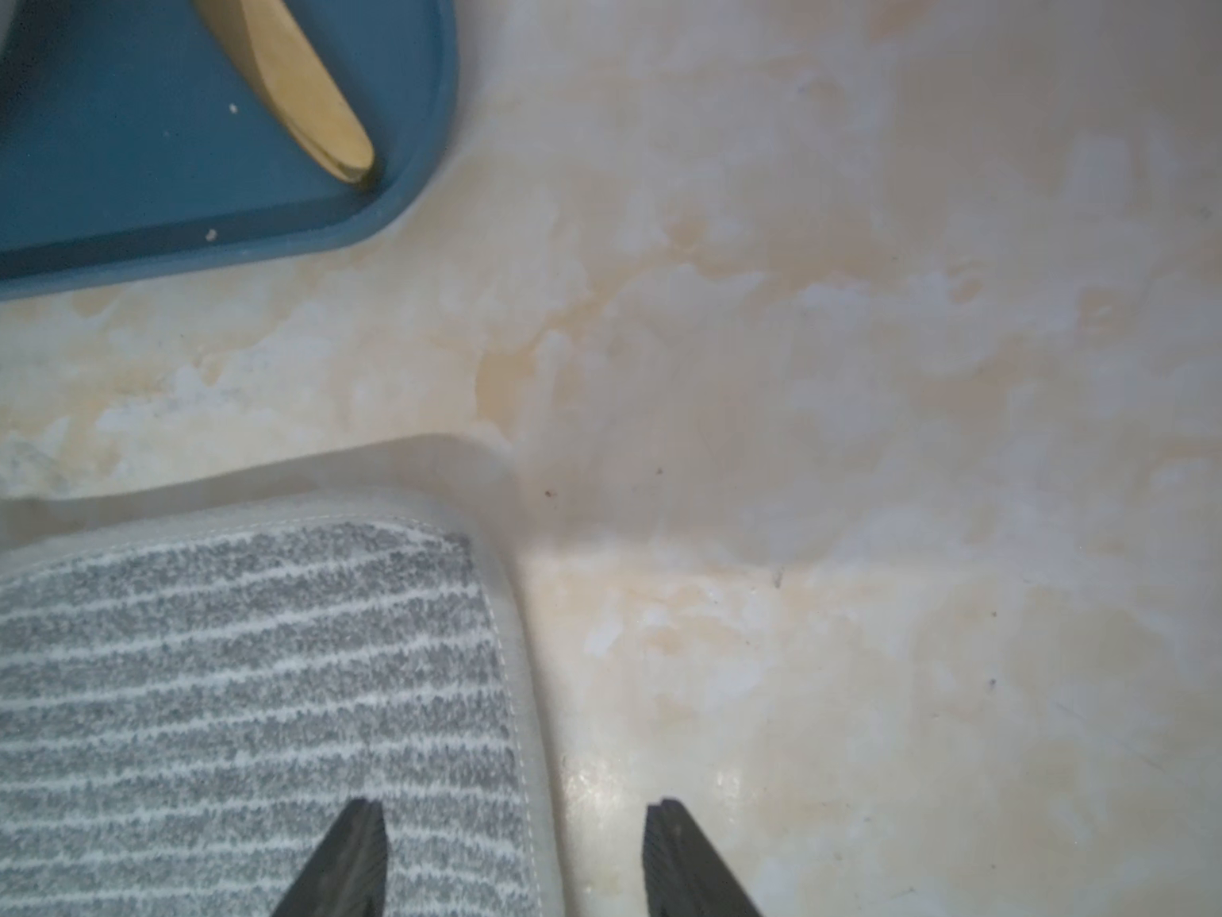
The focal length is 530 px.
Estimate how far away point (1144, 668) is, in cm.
13.0
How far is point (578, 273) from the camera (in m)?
0.130
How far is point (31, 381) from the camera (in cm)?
14.9
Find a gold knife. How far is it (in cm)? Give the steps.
Location: (257, 31)
Endpoints: (266, 103), (322, 65)
Apparent size = sqrt((322 - 266)^2 + (103 - 65)^2) = 68 px
Real size ≈ 1.5 cm
Distance from the camera = focal length * real size / apparent size = 530 * 1.5 / 68 = 11.7 cm
